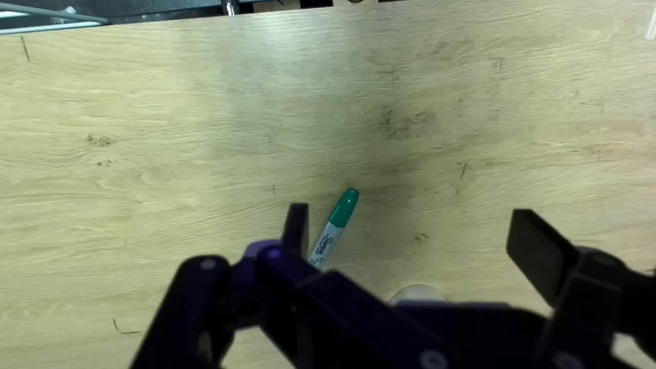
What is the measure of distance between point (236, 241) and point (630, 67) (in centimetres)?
54.1

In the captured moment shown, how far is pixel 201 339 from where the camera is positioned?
0.083 metres

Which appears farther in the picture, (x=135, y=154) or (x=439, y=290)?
(x=439, y=290)

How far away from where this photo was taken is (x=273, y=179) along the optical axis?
1.546 ft

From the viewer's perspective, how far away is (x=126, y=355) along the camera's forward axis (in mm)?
546

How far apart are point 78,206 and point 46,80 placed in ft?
0.490

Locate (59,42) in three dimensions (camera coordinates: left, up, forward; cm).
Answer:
(28.9, 15.3, 40.1)

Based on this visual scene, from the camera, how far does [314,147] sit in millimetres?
462

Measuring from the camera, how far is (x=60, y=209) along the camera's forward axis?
18.20 inches

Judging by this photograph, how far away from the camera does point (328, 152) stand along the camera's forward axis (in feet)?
1.529

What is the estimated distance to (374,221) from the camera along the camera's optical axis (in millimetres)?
503

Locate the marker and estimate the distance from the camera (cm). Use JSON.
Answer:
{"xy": [334, 225], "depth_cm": 48.3}

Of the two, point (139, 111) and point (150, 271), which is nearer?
point (139, 111)

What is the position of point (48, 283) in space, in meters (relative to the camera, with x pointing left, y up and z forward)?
(0.371, -0.128, 0.495)

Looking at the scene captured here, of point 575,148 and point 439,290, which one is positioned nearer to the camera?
point 575,148

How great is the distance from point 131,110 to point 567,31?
51.4cm

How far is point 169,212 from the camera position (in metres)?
0.475

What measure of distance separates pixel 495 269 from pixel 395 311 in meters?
0.523
